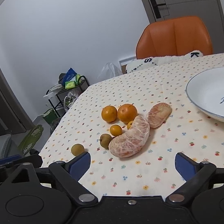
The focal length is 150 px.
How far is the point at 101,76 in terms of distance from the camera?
67.11 inches

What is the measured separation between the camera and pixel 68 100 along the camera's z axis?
1.960 meters

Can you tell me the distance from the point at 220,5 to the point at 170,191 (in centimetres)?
192.9

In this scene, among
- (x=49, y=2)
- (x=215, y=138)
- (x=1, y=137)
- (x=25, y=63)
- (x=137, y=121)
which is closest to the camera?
(x=215, y=138)

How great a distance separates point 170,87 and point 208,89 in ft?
0.372

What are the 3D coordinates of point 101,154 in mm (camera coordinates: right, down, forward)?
(-20, 81, 285)

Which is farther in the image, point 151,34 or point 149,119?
point 151,34

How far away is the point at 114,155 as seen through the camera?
247mm

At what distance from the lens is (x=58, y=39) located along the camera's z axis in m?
1.818

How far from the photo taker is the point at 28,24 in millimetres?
1739

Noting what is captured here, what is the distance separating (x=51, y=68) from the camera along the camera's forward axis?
2.098m

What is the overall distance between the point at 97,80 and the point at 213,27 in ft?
5.367

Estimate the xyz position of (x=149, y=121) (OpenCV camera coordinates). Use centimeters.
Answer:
(7.0, 1.8, 28.3)

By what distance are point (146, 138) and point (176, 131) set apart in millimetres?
56

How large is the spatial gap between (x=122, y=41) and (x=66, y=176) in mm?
1831

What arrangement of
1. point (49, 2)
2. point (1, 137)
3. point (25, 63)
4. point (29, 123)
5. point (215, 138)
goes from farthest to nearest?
point (29, 123), point (25, 63), point (49, 2), point (1, 137), point (215, 138)

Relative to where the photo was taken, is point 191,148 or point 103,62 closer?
point 191,148

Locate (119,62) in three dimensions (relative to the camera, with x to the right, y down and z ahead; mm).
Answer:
(79, -613, 1823)

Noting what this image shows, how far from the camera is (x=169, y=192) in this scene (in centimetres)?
16.9

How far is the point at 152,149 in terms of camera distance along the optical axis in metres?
0.245

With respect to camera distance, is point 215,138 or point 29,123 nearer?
point 215,138

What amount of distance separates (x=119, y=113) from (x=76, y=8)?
1815 millimetres

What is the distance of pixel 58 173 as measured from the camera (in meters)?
0.078
